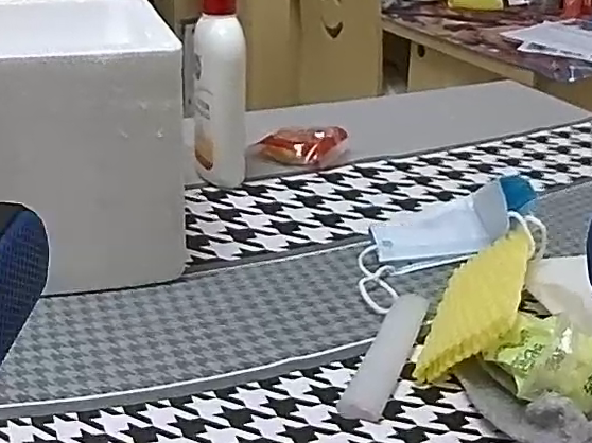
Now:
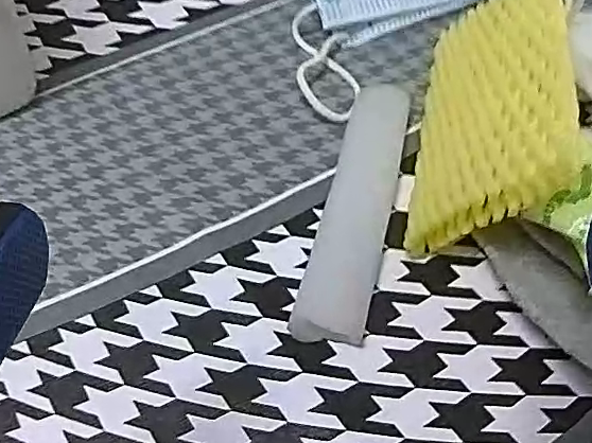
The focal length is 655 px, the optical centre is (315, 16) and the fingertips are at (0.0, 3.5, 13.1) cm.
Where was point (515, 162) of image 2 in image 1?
[481, 325]
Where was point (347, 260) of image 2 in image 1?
[376, 382]
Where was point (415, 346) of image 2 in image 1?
[411, 427]
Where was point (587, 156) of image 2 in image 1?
[523, 324]
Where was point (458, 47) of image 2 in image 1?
[462, 273]
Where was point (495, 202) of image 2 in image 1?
[467, 346]
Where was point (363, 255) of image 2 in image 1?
[386, 381]
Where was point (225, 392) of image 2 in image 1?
[293, 437]
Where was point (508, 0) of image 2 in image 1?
[497, 247]
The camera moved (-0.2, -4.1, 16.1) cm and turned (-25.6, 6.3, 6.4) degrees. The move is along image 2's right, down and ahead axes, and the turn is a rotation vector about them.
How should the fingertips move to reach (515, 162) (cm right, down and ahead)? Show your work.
In image 1: (481, 325)
Lens distortion: too large to triangulate
Depth by eye ≈ 18.7 cm
Right of the camera ≈ 6.0 cm
Down from the camera ≈ 4.4 cm
Offset = (right, down, depth) − fingertips = (6.0, 4.4, 18.7) − (0.0, 3.5, 13.1) = (6.0, 0.9, 5.6) cm
Between the fingers? no
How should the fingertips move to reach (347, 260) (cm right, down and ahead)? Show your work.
In image 1: (376, 382)
Lens distortion: too large to triangulate
Depth by eye ≈ 19.4 cm
Right of the camera ≈ 1.0 cm
Down from the camera ≈ 7.6 cm
Offset = (right, down, depth) − fingertips = (1.0, 7.6, 19.4) − (0.0, 3.5, 13.1) = (1.0, 4.1, 6.3) cm
Between the fingers? no
